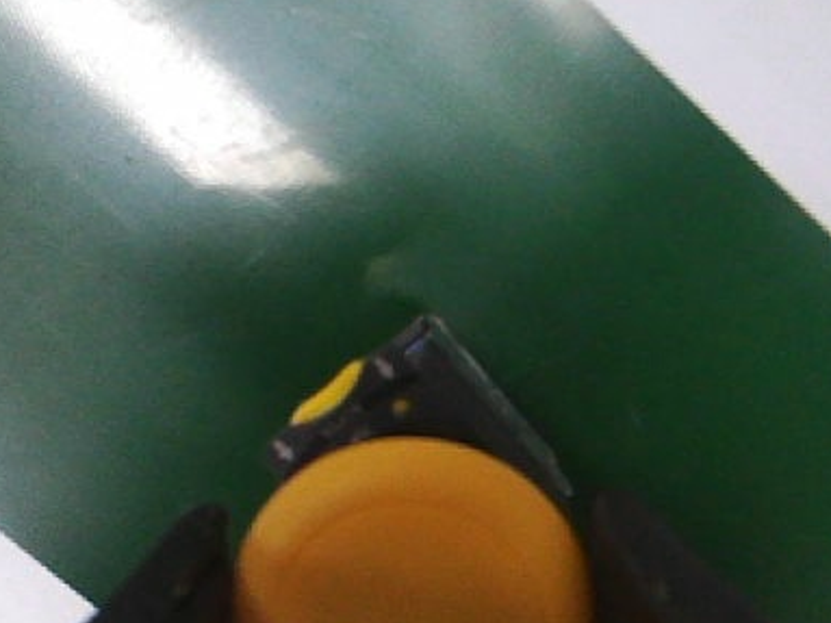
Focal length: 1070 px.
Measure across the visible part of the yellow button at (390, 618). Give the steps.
Real span ≈ 2.9 cm
Endpoints: (237, 618), (589, 618)
Span in pixels = 589 - 237 = 352 px
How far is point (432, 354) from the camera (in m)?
0.12
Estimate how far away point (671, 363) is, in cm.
21.1
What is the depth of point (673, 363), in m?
0.21
